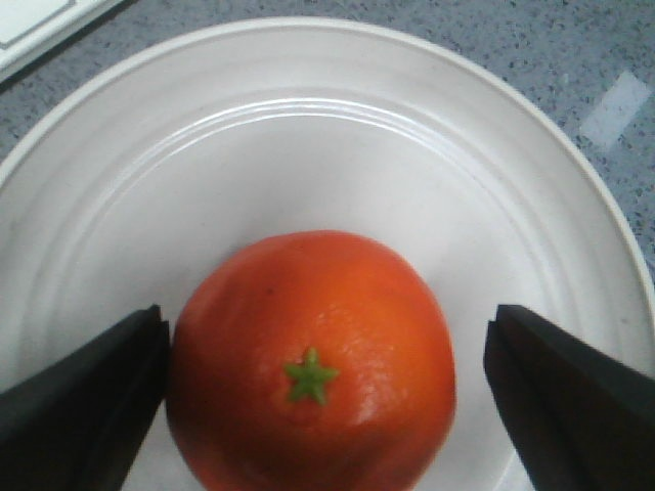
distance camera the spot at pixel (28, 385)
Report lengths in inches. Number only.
2.9
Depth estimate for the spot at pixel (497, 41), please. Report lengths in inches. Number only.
8.1
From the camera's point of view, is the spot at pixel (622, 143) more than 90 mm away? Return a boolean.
True
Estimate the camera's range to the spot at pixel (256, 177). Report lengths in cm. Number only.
17.1
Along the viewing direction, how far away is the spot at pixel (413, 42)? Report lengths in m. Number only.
0.164
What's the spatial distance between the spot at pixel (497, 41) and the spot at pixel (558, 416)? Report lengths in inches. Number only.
6.5
